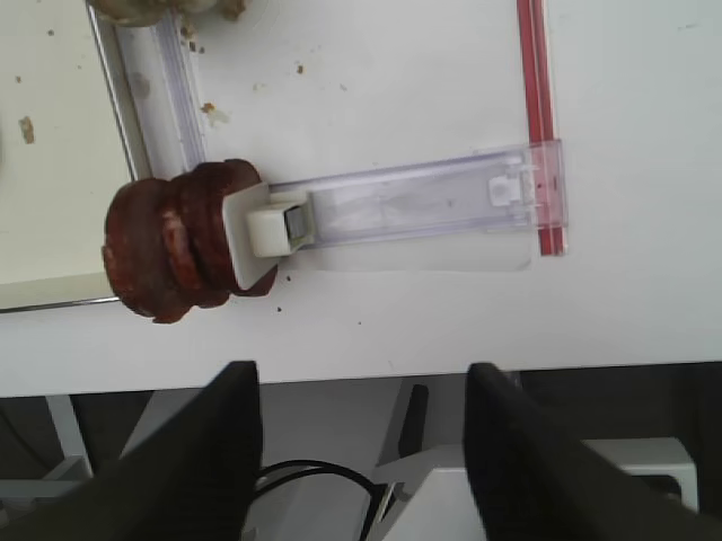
**Question:** Is the spot at column 68, row 37 nearer the camera than the spot at column 587, row 62, or is it the reverse?
**Answer:** The spot at column 587, row 62

**Question:** What's the camera's distance to the spot at column 590, row 61?
**Answer:** 231 mm

**Question:** Is the spot at column 186, row 361 at a shallower depth than the spot at column 405, row 446? (Y/N)
**Answer:** Y

**Question:** What's the distance to the spot at column 213, row 149 from the camera position?
**Answer:** 271 mm

